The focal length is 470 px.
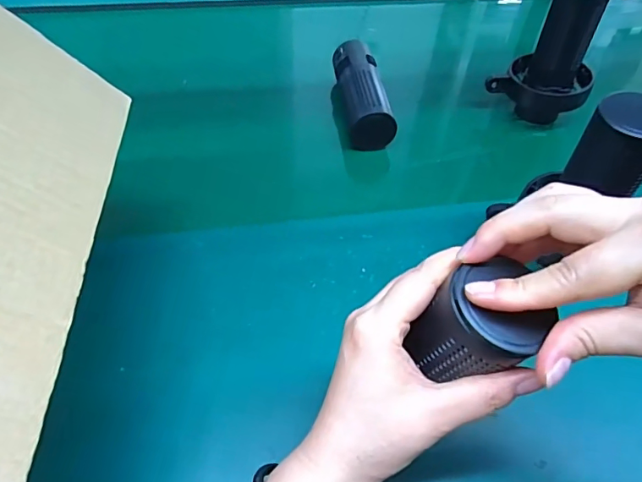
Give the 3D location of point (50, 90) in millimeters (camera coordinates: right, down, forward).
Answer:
(-164, -91, 285)

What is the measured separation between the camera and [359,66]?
0.58 metres

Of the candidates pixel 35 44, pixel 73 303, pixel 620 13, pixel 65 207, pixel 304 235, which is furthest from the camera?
pixel 620 13

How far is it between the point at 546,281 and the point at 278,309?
25.1 centimetres

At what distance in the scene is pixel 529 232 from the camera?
0.21m

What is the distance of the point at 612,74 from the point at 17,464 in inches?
99.62

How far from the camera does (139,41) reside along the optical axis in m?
0.67

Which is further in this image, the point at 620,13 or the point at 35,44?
the point at 620,13

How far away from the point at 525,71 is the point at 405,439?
53.2 cm

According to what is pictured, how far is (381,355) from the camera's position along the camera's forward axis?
0.23 meters

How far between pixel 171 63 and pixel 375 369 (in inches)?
23.00

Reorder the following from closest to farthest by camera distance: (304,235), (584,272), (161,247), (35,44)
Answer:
1. (584,272)
2. (35,44)
3. (161,247)
4. (304,235)

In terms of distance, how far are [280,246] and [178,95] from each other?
30.1 cm

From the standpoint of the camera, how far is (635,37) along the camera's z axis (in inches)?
78.30

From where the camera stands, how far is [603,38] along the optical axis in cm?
206.6

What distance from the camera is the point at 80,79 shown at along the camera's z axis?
1.014 feet

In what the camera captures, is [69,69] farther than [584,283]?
Yes

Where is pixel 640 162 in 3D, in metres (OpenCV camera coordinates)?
(0.228, -0.056, 0.336)

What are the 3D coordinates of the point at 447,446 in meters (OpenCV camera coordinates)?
(0.091, 0.149, 0.339)

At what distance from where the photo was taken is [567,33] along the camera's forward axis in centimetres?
52.6

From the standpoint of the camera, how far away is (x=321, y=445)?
236mm

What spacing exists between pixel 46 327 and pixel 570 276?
0.750ft

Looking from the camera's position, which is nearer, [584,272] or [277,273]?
[584,272]
